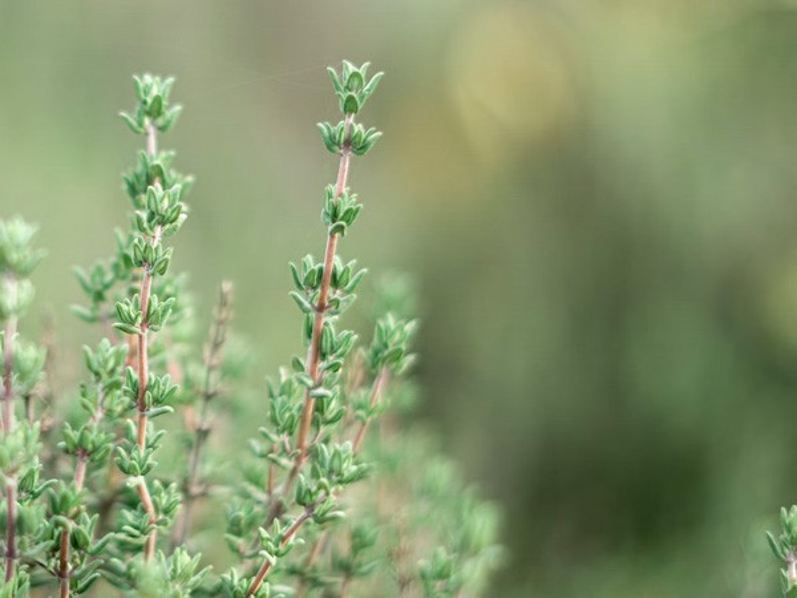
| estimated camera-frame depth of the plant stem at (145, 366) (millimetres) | 270 |
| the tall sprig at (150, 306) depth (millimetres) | 270 |
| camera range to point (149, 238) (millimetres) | 274 |
